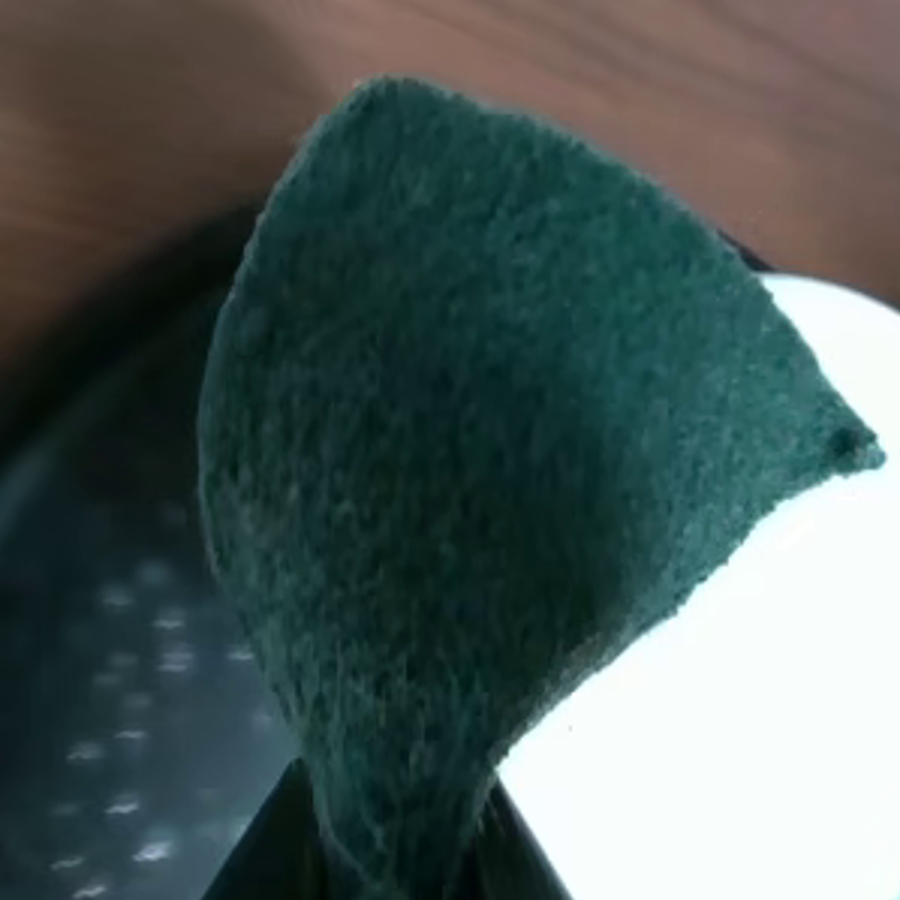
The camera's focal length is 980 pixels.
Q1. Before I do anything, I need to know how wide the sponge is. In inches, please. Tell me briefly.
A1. That'd be about 2.5 in.

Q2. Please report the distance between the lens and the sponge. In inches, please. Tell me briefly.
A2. The camera is 3.6 in from the sponge.

